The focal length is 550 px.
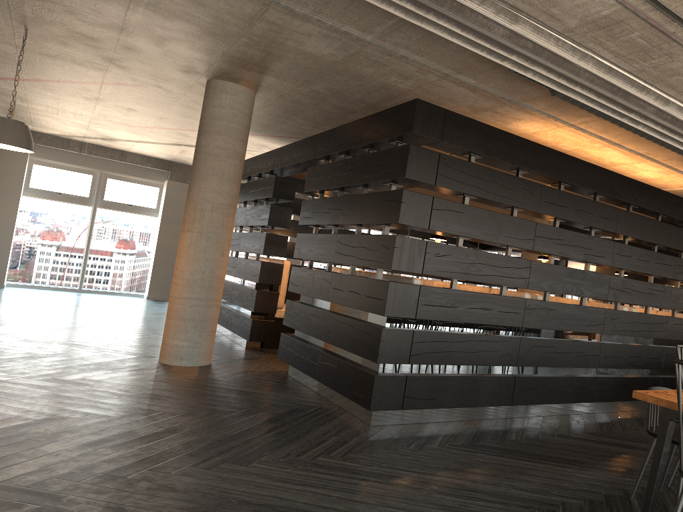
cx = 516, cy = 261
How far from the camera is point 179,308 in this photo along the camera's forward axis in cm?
589

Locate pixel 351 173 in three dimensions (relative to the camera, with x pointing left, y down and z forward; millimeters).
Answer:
(1644, -868, 5474)

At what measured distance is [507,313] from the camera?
17.6 feet

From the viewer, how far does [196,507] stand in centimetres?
271

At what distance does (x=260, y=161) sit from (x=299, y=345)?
3515mm

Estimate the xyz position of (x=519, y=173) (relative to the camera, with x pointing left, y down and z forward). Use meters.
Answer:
(-0.02, -0.89, 5.54)

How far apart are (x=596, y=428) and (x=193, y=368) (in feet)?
14.0

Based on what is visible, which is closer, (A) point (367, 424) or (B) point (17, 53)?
(A) point (367, 424)

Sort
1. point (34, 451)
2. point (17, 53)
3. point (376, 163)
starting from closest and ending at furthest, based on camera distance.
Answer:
1. point (34, 451)
2. point (376, 163)
3. point (17, 53)

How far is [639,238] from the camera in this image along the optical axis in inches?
261

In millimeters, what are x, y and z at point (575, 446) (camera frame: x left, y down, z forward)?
(-505, 1597, 4794)

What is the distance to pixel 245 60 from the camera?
5313mm

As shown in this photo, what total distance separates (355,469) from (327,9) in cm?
321

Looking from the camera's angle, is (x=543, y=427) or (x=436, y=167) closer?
(x=436, y=167)

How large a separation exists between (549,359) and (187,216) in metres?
4.18

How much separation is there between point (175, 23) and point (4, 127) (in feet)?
6.65

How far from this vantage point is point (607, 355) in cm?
635

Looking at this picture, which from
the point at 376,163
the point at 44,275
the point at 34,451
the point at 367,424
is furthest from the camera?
the point at 44,275

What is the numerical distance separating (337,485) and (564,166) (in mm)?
3749

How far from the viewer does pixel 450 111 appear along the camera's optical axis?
15.9ft

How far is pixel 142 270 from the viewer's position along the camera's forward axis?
494 inches

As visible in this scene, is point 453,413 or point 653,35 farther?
point 453,413

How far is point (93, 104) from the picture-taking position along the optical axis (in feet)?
26.1
